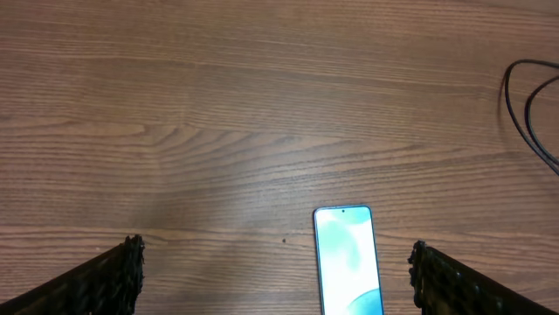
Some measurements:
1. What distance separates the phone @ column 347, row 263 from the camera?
about 344 mm
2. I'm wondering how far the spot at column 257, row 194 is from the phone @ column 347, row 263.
about 138 mm
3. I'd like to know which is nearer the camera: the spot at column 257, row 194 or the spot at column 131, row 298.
the spot at column 131, row 298
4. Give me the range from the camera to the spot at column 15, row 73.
about 336 mm
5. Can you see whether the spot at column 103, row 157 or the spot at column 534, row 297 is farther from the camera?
the spot at column 534, row 297
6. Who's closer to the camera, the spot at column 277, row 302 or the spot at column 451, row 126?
the spot at column 277, row 302
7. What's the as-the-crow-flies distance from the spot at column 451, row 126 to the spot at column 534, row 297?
about 256 mm
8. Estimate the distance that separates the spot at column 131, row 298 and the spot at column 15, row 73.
about 392 mm
